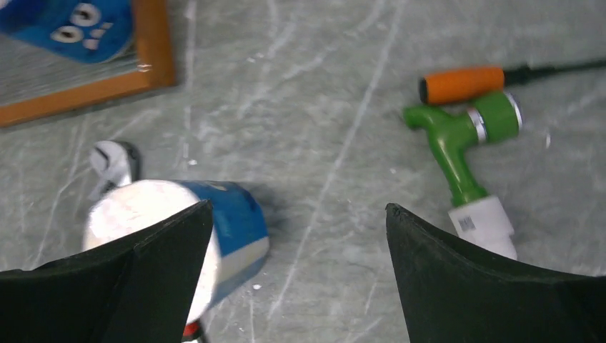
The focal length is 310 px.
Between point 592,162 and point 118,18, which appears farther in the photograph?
point 118,18

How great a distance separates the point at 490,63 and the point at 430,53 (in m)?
0.052

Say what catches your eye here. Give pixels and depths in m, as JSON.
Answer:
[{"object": "orange-handled screwdriver", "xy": [461, 84], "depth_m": 0.251}, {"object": "green nozzle", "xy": [457, 142], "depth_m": 0.248}]

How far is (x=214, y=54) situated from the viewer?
0.325 m

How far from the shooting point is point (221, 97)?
322 millimetres

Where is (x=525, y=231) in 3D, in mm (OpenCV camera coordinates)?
(183, 52, 259)

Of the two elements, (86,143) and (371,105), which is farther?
(86,143)

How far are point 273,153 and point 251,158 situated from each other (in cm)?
2.3

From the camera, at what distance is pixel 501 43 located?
27.0cm

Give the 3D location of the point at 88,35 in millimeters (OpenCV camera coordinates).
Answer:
(-205, -125, 285)

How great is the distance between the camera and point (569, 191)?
0.254 m

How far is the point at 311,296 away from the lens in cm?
29.4

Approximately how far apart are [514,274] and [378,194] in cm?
22.2

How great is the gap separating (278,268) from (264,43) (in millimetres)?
225

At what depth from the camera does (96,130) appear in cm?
35.1

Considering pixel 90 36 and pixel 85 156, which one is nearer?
pixel 90 36

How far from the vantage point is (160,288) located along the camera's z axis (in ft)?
0.326

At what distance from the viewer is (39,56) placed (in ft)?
1.208
